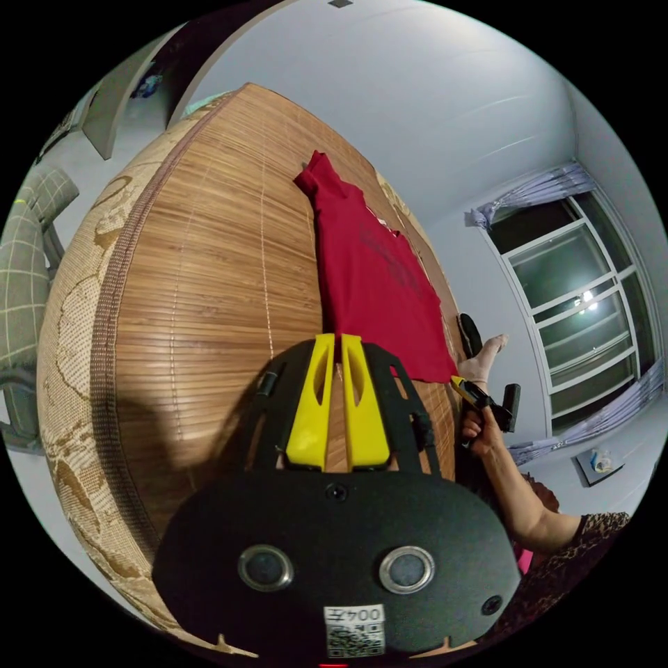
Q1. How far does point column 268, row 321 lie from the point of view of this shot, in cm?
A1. Around 15.2 cm

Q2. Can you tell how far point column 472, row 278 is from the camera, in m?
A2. Around 1.928 m

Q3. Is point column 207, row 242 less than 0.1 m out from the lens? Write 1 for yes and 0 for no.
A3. 0

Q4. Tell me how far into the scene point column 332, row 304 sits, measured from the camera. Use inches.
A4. Around 8.0 in

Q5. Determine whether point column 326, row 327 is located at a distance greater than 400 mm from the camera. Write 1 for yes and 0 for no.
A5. 0

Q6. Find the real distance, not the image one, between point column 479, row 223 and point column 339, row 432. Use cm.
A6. Around 287.2 cm

